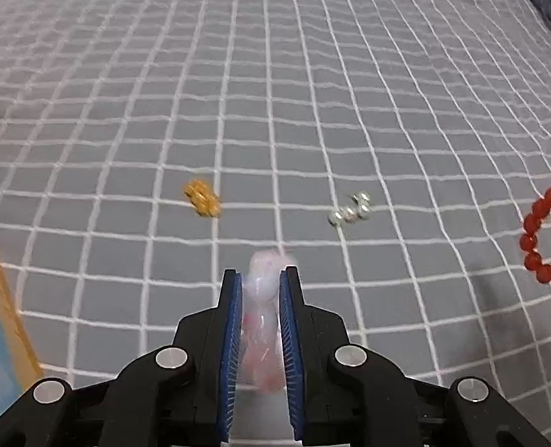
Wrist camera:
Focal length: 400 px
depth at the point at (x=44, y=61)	44 cm.
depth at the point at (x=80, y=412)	6 cm.
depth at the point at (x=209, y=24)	52 cm.
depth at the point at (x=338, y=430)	7 cm.
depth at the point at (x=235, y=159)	35 cm.
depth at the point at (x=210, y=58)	46 cm.
